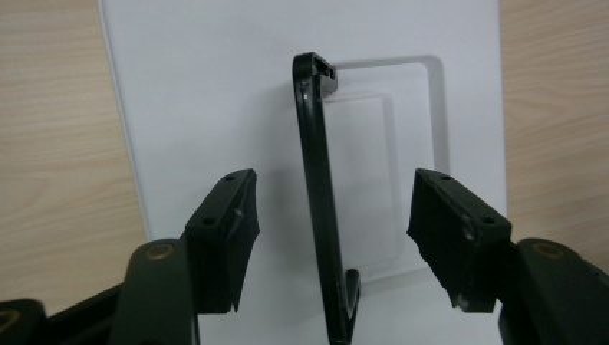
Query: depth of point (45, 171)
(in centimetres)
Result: Roughly 24.0 centimetres
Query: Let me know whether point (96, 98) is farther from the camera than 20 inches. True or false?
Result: False
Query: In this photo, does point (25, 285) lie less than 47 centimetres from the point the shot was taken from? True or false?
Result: True
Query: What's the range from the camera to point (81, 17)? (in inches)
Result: Roughly 9.0 inches
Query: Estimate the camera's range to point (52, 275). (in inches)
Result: Roughly 9.9 inches
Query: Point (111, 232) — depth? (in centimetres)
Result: Roughly 25.4 centimetres
